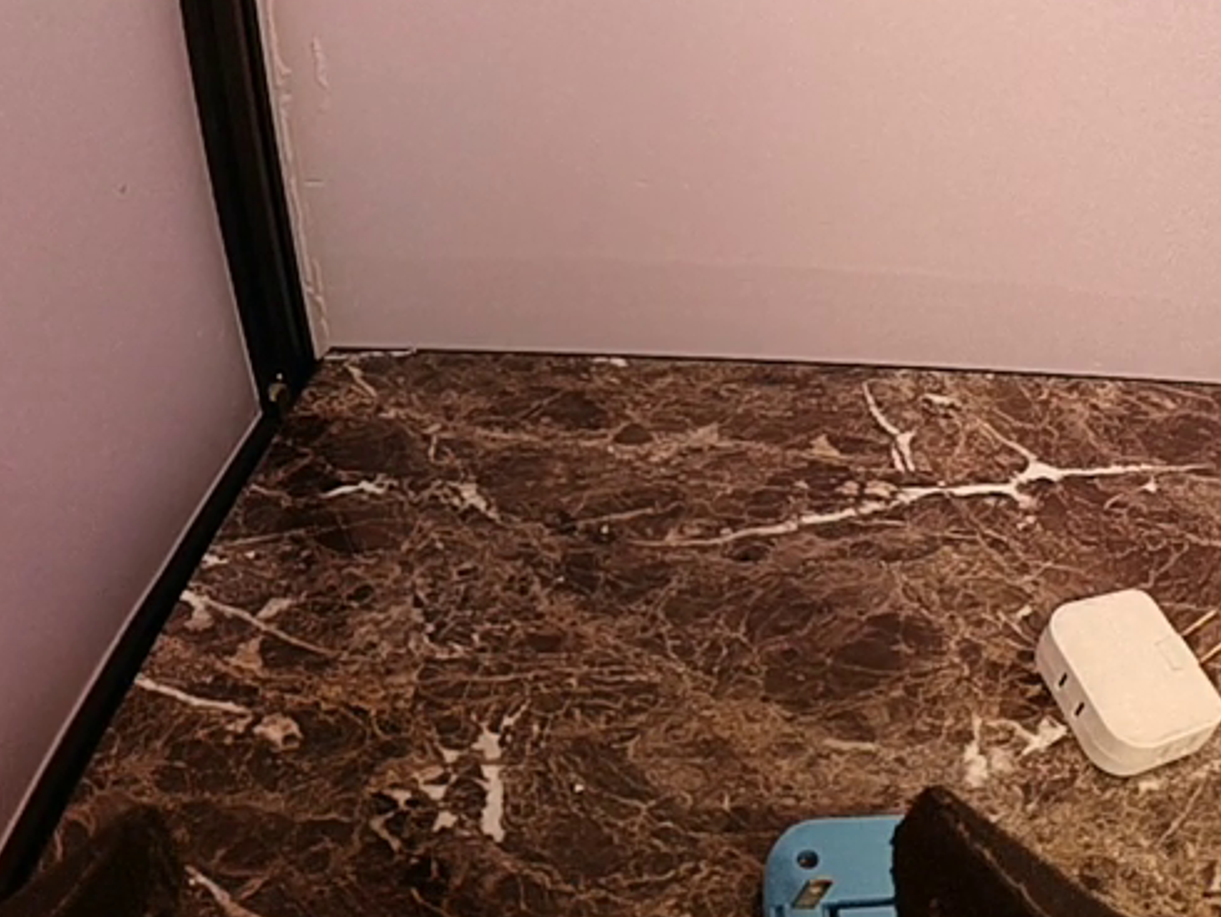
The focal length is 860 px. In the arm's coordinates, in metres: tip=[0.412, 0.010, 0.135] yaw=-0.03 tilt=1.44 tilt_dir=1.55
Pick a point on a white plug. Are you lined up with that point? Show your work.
White plug: at (1142, 706)
Spot straight below the gripper: below the picture
Gap right in the picture: about 0.189 m
Gap up in the picture: about 0.079 m
Picture right, in the arm's axes = (cos(yaw), sin(yaw)) = (cos(-0.03), sin(-0.03)) = (1.000, -0.030)
Picture up, in the arm's axes = (-sin(yaw), cos(yaw)) = (0.030, 1.000)
Move = gap right * picture right + gap up * picture up = 0.189 * (1.000, -0.030) + 0.079 * (0.030, 1.000) = (0.191, 0.073) m
New position = tip + move = (0.412, 0.010) + (0.191, 0.073) = (0.603, 0.083) m
Length of the move = sqrt(0.191^2 + 0.073^2) = 0.204 m
Lined up (within 0.02 m)? 0.204 >= 0.02, so no
